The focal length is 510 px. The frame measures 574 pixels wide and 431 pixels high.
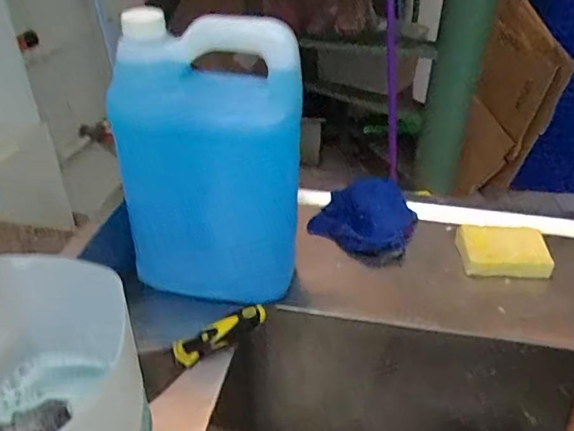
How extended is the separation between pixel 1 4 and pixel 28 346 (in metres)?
0.73

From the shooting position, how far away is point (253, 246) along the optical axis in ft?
2.01

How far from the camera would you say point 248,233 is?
60.3 cm

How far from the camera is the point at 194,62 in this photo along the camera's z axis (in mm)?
490

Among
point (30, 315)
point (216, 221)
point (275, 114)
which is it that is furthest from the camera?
point (216, 221)

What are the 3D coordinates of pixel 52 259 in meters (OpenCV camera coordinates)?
(-0.171, 0.032, 0.372)

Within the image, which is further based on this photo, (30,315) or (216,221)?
(216,221)

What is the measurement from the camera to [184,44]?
0.47 meters

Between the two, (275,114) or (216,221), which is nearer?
(275,114)

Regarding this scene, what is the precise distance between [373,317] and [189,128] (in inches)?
12.08

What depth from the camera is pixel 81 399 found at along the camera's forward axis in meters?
0.40

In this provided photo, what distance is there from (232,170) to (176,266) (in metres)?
0.14

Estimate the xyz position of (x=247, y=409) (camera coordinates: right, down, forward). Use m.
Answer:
(-0.056, 0.272, 0.714)

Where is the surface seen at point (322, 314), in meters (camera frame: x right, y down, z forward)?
(0.042, 0.119, 0.612)

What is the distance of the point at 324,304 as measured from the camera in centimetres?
61.6

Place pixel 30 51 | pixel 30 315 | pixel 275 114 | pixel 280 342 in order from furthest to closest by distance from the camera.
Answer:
pixel 30 51 → pixel 280 342 → pixel 275 114 → pixel 30 315

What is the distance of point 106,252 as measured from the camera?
0.57 m

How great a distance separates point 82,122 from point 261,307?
123.7 centimetres

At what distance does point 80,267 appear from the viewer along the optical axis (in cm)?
37.1

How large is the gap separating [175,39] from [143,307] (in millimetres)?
315

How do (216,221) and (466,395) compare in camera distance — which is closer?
(216,221)

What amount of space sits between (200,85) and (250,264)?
0.23 metres

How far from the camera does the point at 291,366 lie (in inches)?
26.47
